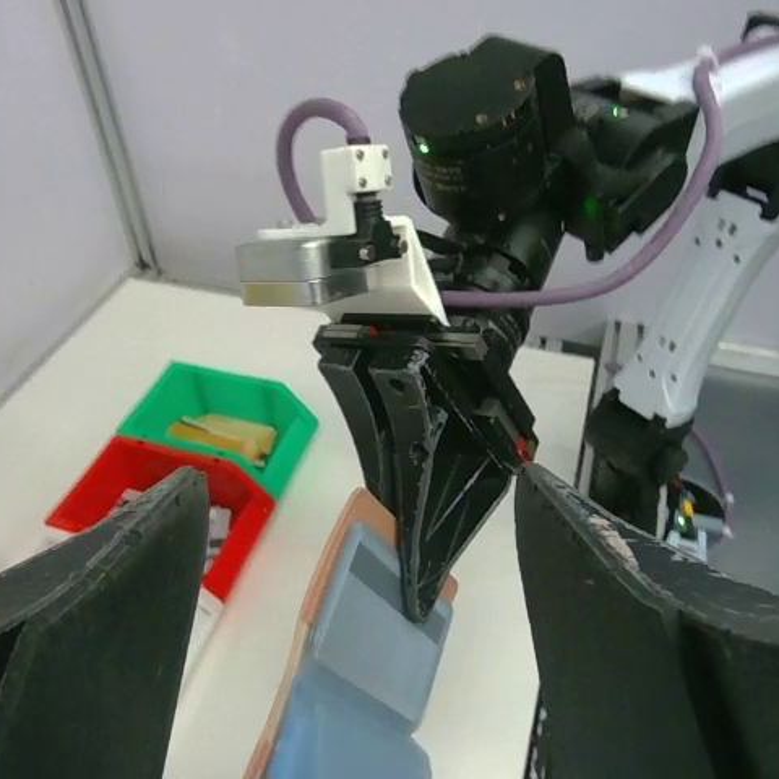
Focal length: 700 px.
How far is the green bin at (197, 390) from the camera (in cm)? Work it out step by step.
Actual span ≈ 18.5 cm
Edge pixels: (151, 388), (304, 451)
Apparent span = √((304 − 151)² + (451 − 388)²) = 165 px
Distance from the camera = focal length × actual span ÷ apparent span = 700 × 18.5 ÷ 165 = 78.5 cm
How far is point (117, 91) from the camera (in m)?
0.966
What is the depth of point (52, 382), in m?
0.912
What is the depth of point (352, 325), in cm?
29.6
